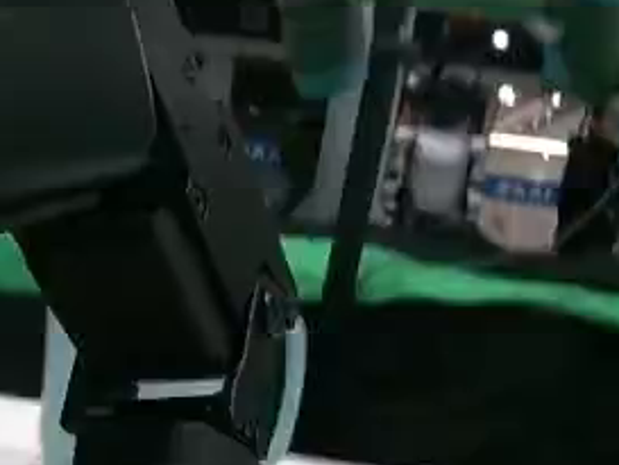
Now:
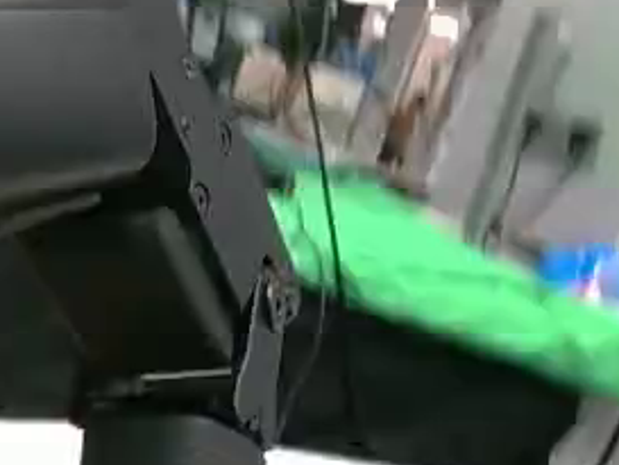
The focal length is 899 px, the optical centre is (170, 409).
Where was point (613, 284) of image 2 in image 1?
out of view
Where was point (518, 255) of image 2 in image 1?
out of view
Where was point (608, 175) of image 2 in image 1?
out of view
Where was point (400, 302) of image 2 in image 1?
out of view
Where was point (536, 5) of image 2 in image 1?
out of view
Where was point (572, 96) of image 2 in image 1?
out of view
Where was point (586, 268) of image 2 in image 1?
out of view
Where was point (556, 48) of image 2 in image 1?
out of view
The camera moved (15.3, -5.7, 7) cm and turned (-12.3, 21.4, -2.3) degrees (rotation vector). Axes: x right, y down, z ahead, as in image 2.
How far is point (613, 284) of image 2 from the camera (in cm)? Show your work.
Same point in image 1: out of view, so can't triangulate
Estimated depth ≈ 114.8 cm
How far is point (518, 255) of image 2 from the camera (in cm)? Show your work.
Same point in image 1: out of view, so can't triangulate
Estimated depth ≈ 144.2 cm
